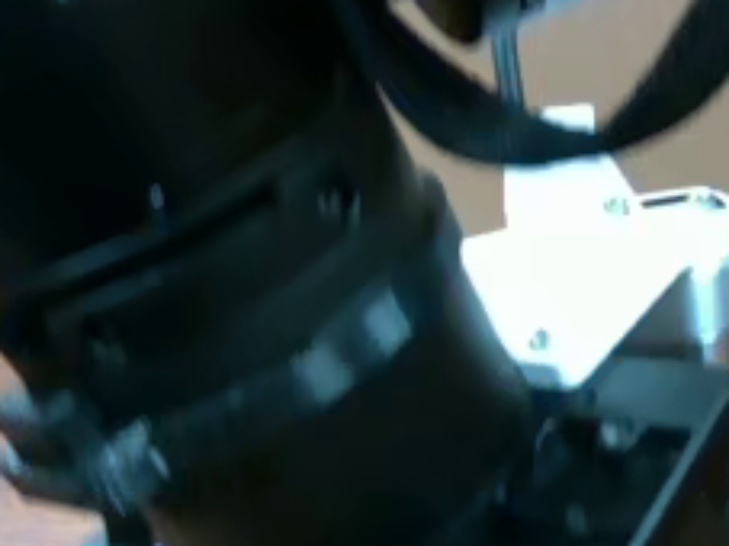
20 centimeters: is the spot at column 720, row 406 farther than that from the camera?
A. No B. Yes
A

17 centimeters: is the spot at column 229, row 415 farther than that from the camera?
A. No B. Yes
A

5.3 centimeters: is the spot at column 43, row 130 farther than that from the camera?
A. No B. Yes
B

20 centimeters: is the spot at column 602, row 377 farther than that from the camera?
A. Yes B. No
B

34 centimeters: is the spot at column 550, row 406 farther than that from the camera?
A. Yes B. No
B

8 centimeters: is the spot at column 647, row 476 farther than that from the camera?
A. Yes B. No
A

